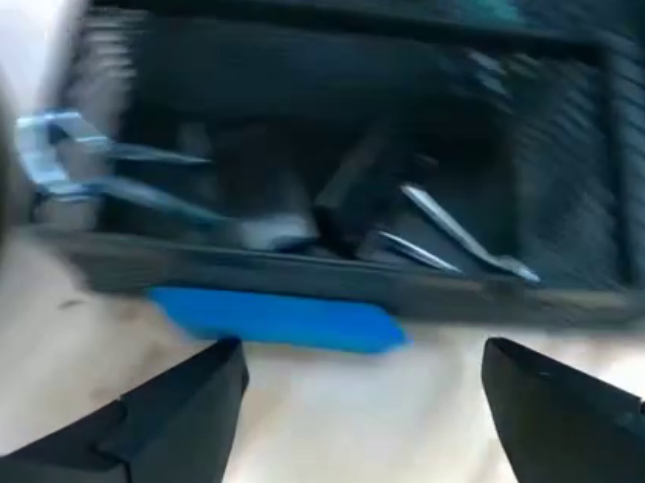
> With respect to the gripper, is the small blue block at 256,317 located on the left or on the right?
left
